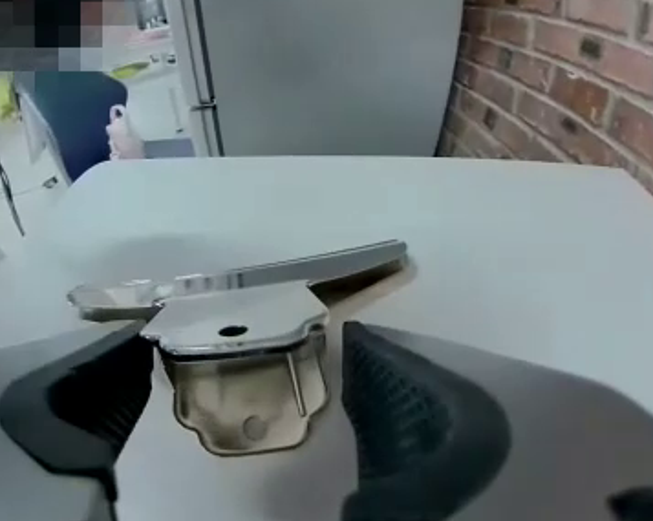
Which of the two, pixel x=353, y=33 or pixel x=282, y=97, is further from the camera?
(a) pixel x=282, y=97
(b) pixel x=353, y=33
a
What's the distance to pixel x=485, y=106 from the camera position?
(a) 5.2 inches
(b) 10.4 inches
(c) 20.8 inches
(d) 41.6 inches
c
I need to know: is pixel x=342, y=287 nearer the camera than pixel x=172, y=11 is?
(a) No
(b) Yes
b
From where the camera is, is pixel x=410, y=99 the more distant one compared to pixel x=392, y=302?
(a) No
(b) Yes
b
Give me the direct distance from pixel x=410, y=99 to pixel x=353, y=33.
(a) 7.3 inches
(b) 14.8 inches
a
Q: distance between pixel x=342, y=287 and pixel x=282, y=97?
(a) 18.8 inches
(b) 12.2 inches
a
